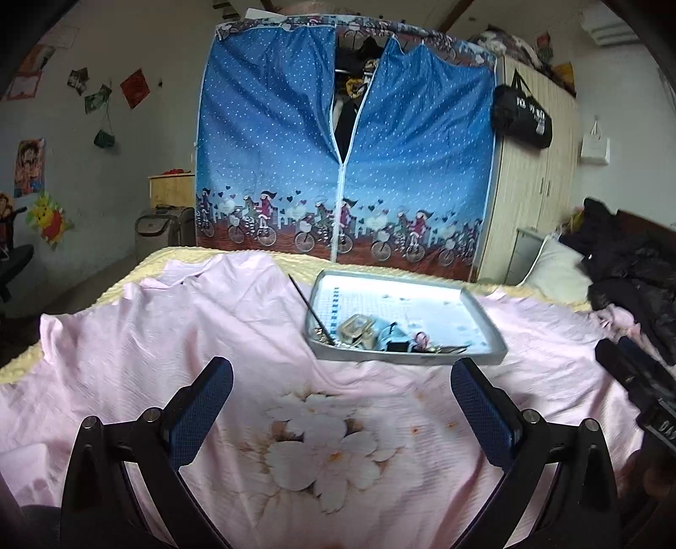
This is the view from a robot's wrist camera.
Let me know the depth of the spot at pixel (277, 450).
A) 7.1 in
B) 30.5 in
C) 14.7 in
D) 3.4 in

A

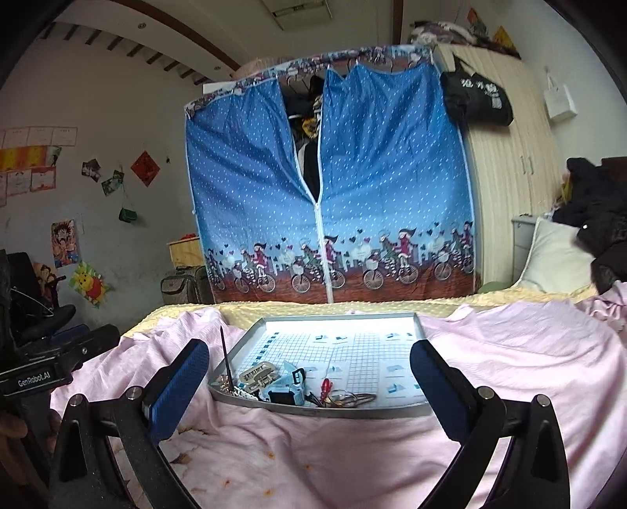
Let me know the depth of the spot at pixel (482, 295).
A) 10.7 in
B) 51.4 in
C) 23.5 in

C

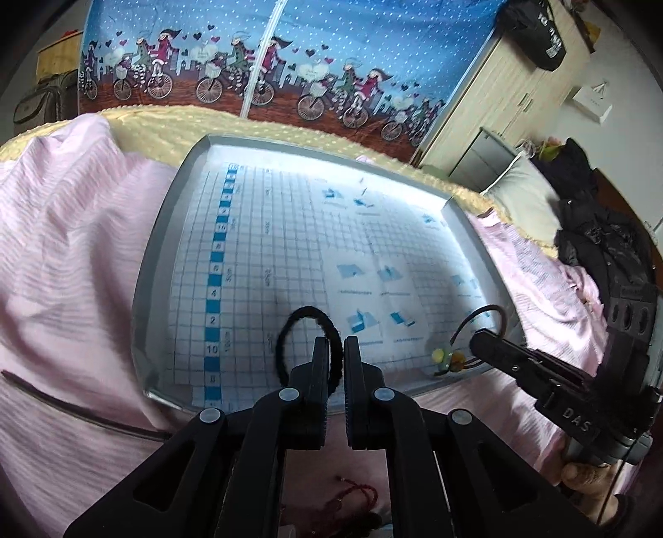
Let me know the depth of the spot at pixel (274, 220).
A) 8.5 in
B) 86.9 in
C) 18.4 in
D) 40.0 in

A

